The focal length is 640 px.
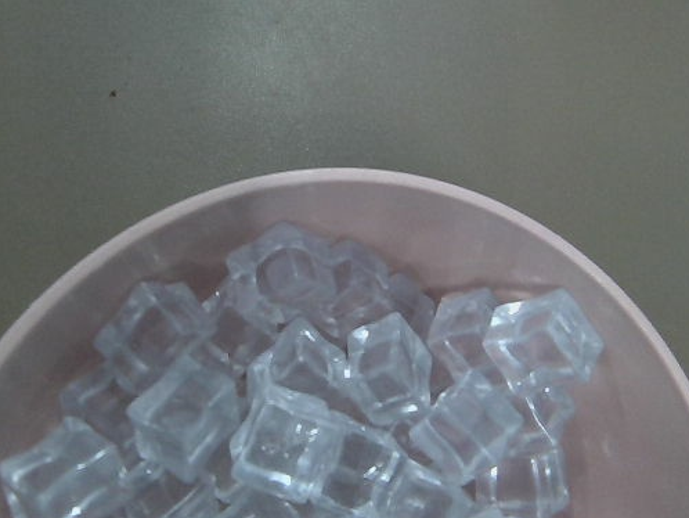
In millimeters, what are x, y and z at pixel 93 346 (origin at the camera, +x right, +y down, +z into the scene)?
(-69, 24, 174)

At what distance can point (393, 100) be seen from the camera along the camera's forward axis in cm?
27.4

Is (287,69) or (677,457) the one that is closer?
(677,457)

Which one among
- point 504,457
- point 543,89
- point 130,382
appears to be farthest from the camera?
point 543,89

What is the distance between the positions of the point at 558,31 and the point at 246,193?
21.0 cm

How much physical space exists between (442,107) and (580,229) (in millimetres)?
82

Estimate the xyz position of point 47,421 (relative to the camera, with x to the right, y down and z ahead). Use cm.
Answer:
(-8.0, 4.4, 16.9)

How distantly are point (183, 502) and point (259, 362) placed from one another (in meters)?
0.043

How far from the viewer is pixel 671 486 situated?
185 mm

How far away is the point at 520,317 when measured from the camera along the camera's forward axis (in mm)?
188

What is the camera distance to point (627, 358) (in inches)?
7.23

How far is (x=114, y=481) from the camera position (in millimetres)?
168

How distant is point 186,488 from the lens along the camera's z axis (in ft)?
0.577

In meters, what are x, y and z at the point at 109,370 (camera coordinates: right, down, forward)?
(-0.065, 0.031, 0.176)

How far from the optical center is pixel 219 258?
0.184 m

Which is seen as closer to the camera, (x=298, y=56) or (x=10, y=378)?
(x=10, y=378)

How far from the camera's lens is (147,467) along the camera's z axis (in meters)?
0.172

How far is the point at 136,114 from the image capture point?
0.245m

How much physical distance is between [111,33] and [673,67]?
0.260 meters

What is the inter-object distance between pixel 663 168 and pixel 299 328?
207 millimetres

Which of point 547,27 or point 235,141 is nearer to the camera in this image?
point 235,141

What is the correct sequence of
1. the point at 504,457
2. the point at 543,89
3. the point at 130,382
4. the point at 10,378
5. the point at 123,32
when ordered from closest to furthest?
1. the point at 10,378
2. the point at 130,382
3. the point at 504,457
4. the point at 123,32
5. the point at 543,89

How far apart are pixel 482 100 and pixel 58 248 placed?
7.36 inches
